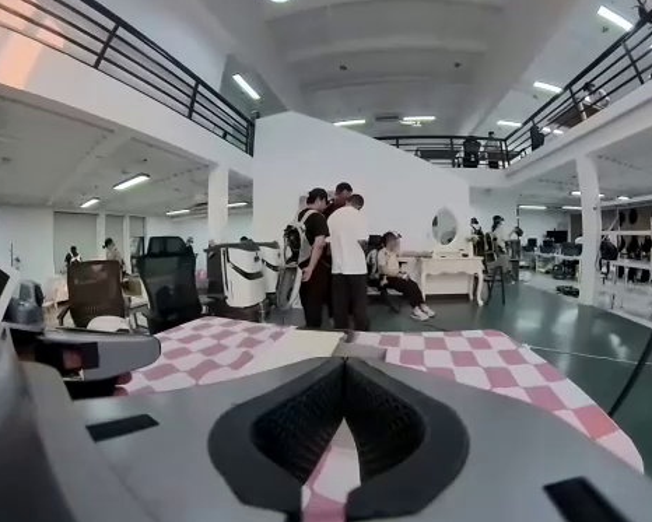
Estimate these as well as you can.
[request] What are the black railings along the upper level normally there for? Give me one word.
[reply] Safety
[request] Determine whether the checkered cloth at pixel (x=495, y=364) is positioned at a distance of less than 0.6 feet from the camera. True or false?
[reply] false
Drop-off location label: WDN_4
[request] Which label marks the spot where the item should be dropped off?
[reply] WDN_4
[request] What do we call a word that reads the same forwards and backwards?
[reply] A word that reads the same in both directions is called a palindrome.
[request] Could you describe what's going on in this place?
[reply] This is a large, bright indoor space with white walls, a green floor and an upper level edged with black railings. A few people stand close together near the middle while another sits beside them, and others are scattered in the background. In the foreground, a dark gripper reaches out over a pink and white checked surface.
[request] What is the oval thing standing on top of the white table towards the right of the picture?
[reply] A mirror
